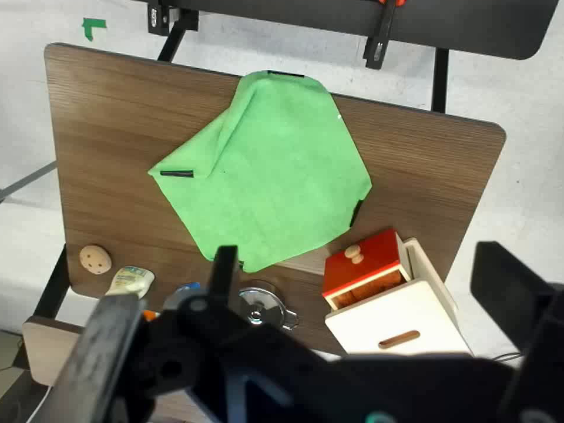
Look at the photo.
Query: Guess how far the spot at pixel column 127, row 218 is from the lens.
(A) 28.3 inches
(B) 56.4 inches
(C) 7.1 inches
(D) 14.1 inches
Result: A
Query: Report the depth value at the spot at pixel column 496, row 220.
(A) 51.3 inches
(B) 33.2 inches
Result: A
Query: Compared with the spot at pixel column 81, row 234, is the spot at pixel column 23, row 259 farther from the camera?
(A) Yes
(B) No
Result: A
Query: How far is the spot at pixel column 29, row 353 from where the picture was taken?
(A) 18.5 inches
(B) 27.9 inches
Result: B
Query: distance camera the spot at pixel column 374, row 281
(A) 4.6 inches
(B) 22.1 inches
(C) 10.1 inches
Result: B
